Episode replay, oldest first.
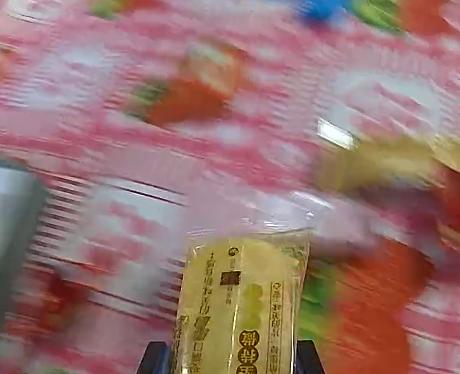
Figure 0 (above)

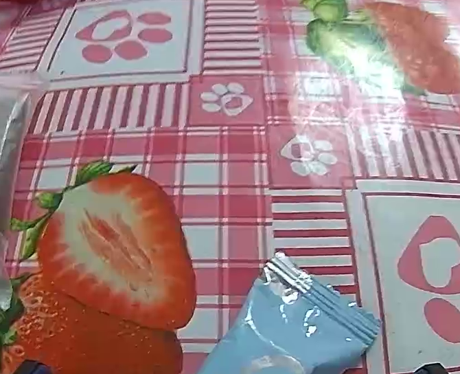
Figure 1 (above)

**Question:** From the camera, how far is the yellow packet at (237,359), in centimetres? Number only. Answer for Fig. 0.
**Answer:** 11.8

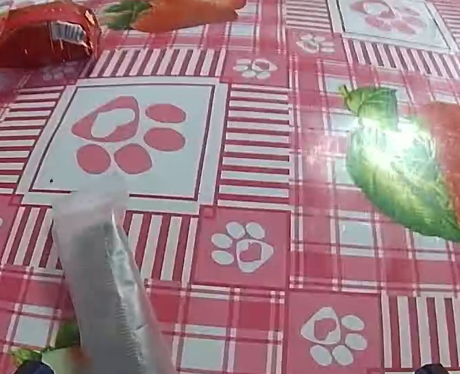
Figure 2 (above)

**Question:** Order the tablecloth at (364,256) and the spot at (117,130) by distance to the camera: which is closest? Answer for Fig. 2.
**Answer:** tablecloth at (364,256)

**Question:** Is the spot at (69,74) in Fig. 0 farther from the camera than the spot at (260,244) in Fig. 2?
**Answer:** Yes

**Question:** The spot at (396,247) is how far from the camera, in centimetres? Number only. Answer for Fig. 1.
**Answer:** 12.8

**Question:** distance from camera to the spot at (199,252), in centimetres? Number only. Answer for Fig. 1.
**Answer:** 12.7

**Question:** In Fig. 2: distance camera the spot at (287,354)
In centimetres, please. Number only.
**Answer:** 11.1

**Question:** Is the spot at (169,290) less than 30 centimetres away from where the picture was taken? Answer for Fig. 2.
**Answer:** Yes

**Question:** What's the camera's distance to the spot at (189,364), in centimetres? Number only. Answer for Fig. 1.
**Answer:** 10.8

